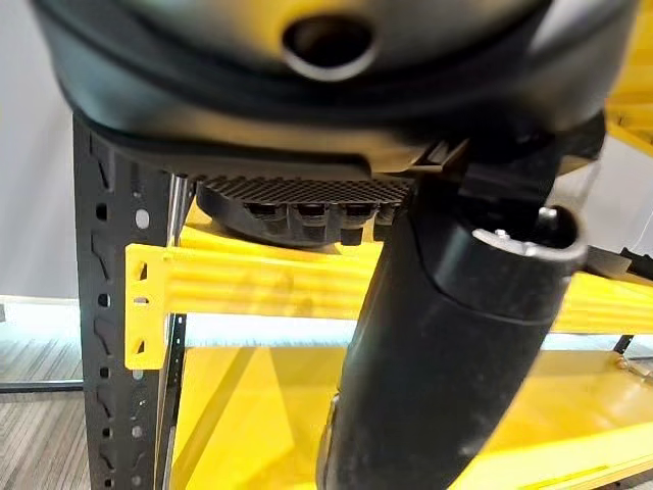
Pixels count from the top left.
Work out whether the point at (390, 471) or the point at (93, 241) is the more distant one.
The point at (93, 241).
Checking: how far is the point at (192, 256) from my camera right now in centimeters? Round it.
~24 cm.
Calculate the distance from the point at (390, 471) to the point at (122, 207). Use centimeters. Round it.
~23 cm.
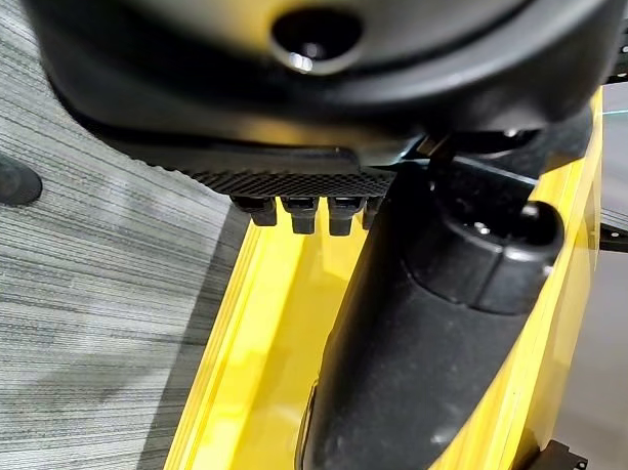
Work out whether the point at (63, 120) or the point at (166, 245) is the more distant one.
The point at (166, 245).
Checking: how far is the point at (112, 284) from my camera right now in centimeters? Round it.
~55 cm.
Calculate the distance from the point at (127, 383) to the point at (63, 120). Use centimeters. Round it.
~45 cm.
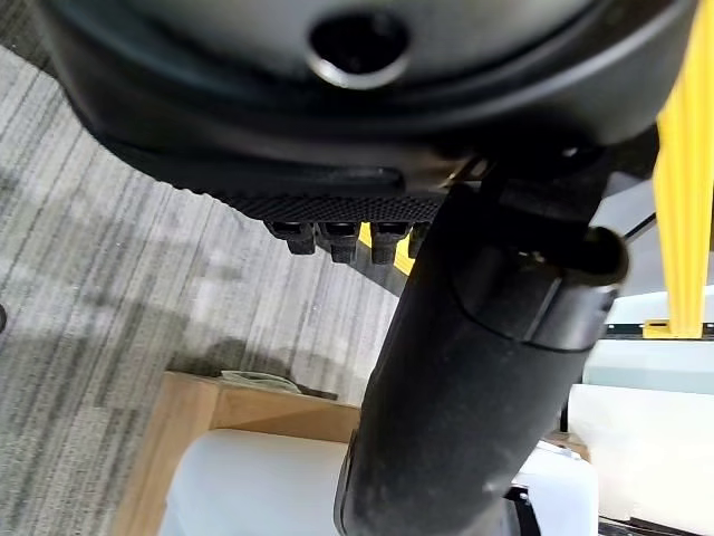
Work out whether the point at (409, 450) or the point at (23, 324) is the more distant one.
The point at (23, 324).
Checking: how far is the point at (37, 511) from my camera right now in centimeters? Round it.
~44 cm.
Calculate the distance from the point at (409, 198) to the point at (409, 450). Use centimeters. Round it.
~5 cm.
